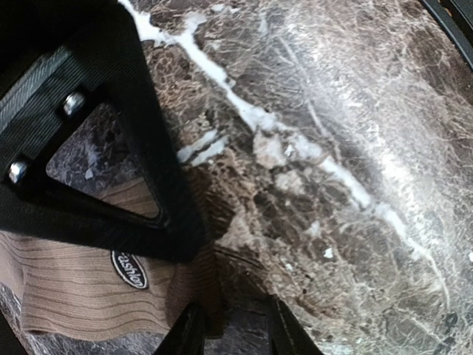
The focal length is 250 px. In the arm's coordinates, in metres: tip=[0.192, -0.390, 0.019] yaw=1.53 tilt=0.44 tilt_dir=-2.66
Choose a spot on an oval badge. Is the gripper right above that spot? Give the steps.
Oval badge: pixel (128, 268)
Spot straight below the gripper: (239, 305)
Gap right in the image ≈ -0.051 m
Gap up in the image ≈ 0.014 m
Image right, in the arm's axes = (cos(yaw), sin(yaw)) = (cos(1.53), sin(1.53)) = (0.041, 0.999)
Image up, in the arm's axes = (-sin(yaw), cos(yaw)) = (-0.999, 0.041)
Move = gap right × image right + gap up × image up = -0.051 × (0.041, 0.999) + 0.014 × (-0.999, 0.041) = (-0.016, -0.050) m
Goal = tip + move = (0.192, -0.390) + (-0.016, -0.050) = (0.176, -0.440) m
Length of the move = √((-0.016)² + (-0.050)²) = 0.052 m
Lined up (within 0.02 m)? 0.052 ≥ 0.02, so no
